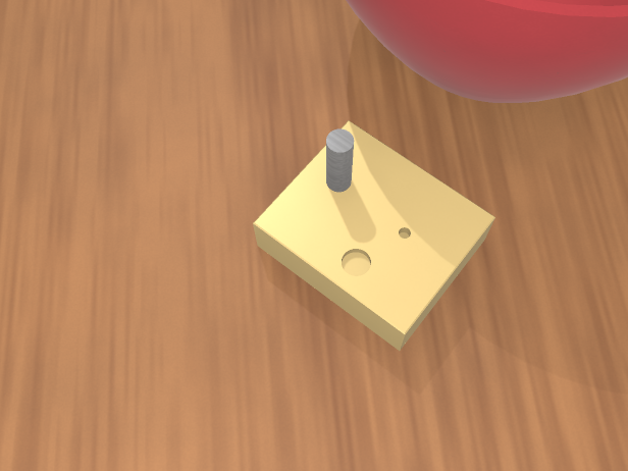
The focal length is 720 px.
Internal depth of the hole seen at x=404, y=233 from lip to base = 0.4 cm
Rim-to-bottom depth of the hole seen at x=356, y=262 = 0.3 cm
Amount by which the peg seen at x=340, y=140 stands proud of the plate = 2.9 cm
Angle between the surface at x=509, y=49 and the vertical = 14°
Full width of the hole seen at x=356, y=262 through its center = 1.1 cm
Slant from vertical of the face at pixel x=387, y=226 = 90°
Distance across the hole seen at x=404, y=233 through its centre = 0.5 cm
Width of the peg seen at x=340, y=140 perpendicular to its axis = 1.0 cm
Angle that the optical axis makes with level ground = 65°
